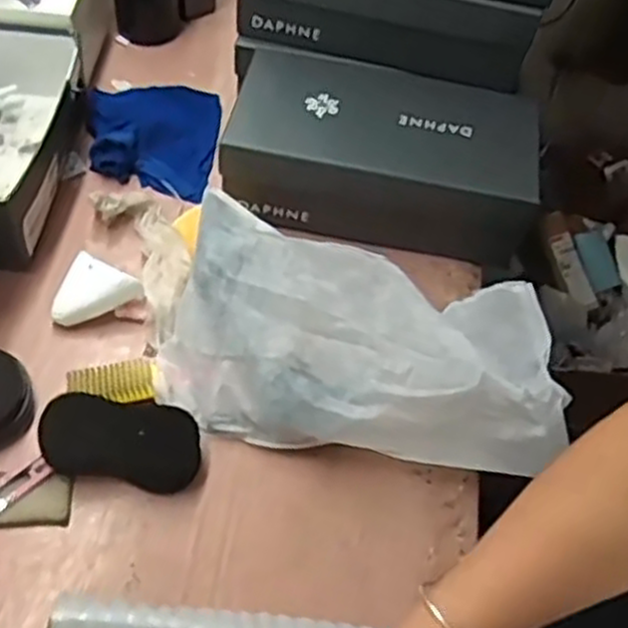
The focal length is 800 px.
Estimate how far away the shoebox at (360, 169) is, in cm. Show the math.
Opposite edges: (225, 128), (539, 192)
True span ≈ 32.8 cm
Span in pixels = √((539 - 225)² + (192 - 128)²) = 320 px
Distance from the camera = focal length × true span / span in pixels = 800 × 32.8 / 320 = 82.0 cm
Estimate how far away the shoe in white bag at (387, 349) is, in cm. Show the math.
Opposite edges: (176, 305), (565, 420)
True span ≈ 34.2 cm
Span in pixels = √((565 - 176)² + (420 - 305)²) = 406 px
Distance from the camera = focal length × true span / span in pixels = 800 × 34.2 / 406 = 67.4 cm
